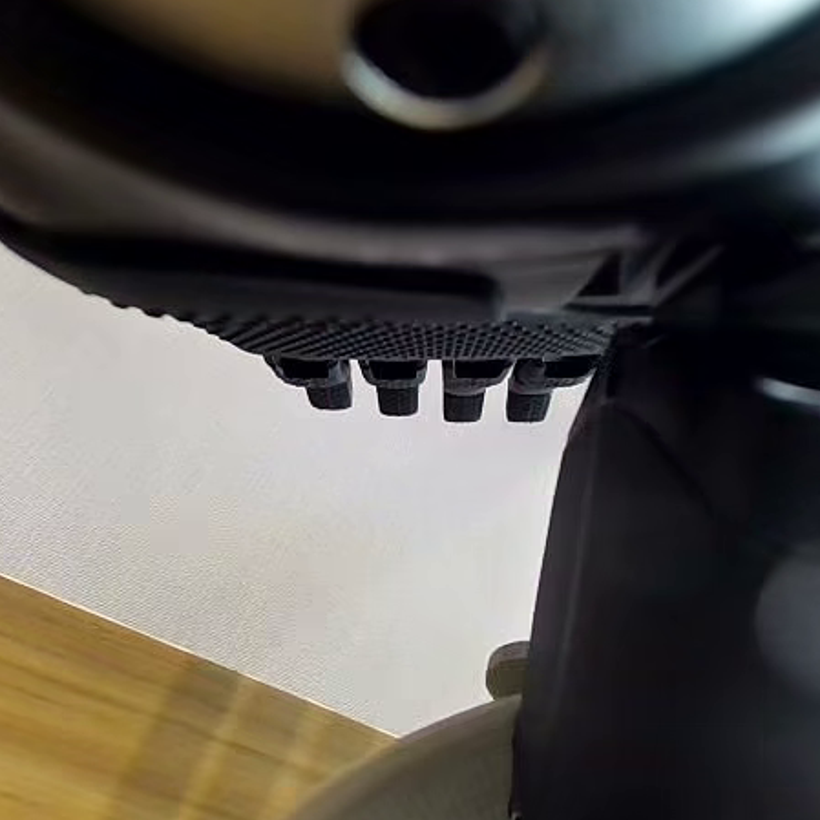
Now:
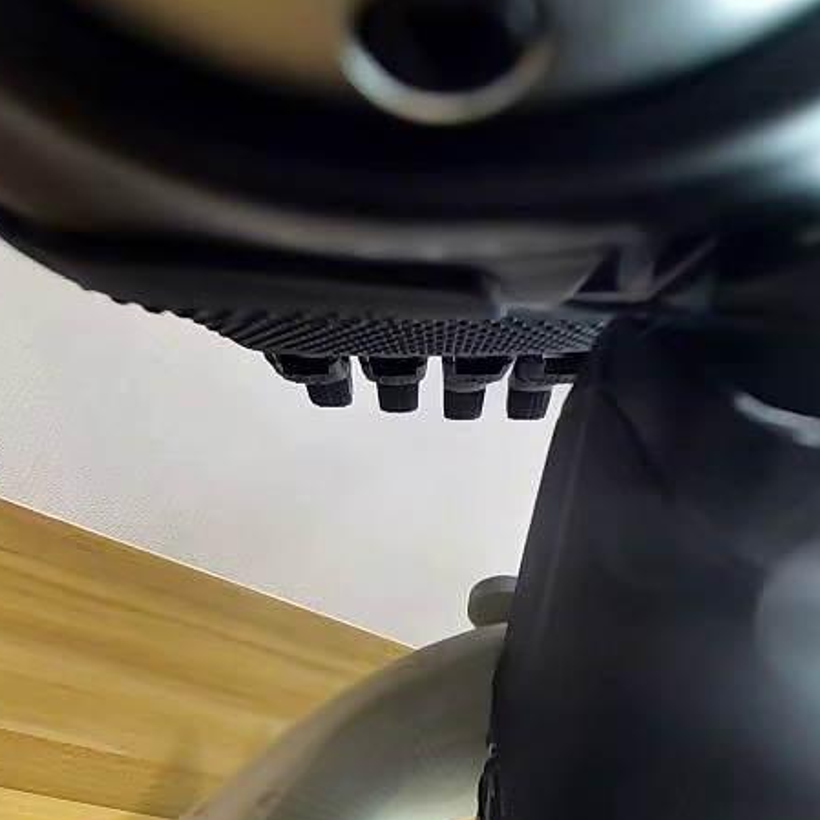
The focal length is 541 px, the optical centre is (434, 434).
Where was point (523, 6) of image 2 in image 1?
on the gripper
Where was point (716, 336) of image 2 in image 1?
on the gripper
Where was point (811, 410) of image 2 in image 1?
on the gripper
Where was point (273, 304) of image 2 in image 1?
on the gripper
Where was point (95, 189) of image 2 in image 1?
on the gripper
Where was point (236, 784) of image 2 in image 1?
out of view
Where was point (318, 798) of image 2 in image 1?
out of view
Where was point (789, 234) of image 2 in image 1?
on the gripper
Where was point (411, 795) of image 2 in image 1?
out of view
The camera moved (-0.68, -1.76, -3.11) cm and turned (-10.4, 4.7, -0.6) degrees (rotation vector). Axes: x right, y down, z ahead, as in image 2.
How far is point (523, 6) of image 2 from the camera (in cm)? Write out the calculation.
Same point in image 1: it moves with the camera, so can't triangulate
Depth by eye ≈ 4.2 cm
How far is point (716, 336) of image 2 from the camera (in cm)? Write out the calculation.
Same point in image 1: it moves with the camera, so can't triangulate
Depth by eye ≈ 5.3 cm
